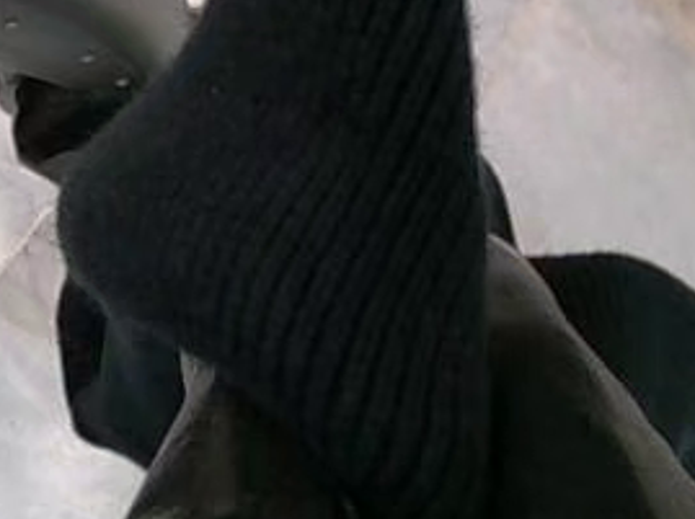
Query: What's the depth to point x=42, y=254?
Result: 83 cm
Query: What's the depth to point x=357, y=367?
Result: 6 cm
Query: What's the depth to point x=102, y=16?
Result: 37 cm
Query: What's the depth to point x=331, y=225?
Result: 6 cm
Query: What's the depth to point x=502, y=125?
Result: 82 cm
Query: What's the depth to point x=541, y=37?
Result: 83 cm
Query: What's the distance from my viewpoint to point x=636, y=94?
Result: 81 cm
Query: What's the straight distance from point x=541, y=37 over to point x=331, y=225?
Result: 80 cm
